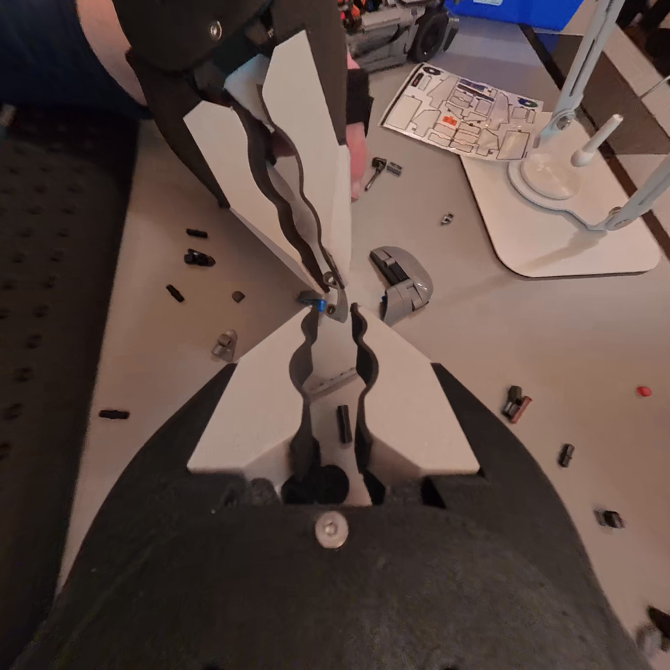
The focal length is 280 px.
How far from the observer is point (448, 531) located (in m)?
0.05

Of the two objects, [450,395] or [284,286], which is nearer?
[450,395]

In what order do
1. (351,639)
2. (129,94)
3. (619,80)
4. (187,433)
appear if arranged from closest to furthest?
(351,639) → (187,433) → (129,94) → (619,80)

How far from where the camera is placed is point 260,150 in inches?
5.38

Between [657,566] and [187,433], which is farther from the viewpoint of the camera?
[657,566]

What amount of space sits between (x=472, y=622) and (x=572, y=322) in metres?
0.28

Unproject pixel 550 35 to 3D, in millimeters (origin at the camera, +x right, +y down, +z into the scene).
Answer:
(323, -449, 421)

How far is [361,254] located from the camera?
0.25 m

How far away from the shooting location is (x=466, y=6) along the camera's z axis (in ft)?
1.34

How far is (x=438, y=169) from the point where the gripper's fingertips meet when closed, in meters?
0.24

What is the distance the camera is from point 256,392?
0.270 ft

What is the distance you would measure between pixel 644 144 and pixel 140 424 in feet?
1.97

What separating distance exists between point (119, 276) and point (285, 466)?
0.23 m

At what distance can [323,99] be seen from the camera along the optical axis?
0.380 feet

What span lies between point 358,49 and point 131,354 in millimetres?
396

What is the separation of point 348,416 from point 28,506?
181mm

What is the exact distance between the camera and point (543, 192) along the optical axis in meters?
0.28

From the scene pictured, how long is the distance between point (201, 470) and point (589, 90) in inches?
23.64

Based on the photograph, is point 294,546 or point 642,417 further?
point 642,417

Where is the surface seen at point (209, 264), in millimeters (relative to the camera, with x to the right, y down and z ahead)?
(-103, -58, 229)

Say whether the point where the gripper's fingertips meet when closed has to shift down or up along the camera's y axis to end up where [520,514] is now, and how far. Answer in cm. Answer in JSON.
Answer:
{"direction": "down", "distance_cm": 5.0}

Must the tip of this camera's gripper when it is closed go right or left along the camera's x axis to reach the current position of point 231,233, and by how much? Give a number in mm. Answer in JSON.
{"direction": "left", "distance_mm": 90}

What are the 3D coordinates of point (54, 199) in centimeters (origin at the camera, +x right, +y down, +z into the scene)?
(-21.5, -10.4, 21.6)

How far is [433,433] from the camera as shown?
7.1 centimetres

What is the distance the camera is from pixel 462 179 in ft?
0.96

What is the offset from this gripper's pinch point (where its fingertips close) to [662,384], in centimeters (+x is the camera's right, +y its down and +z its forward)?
(26.2, 5.4, 7.3)

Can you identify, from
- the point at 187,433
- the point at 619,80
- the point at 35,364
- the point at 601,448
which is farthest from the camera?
the point at 619,80
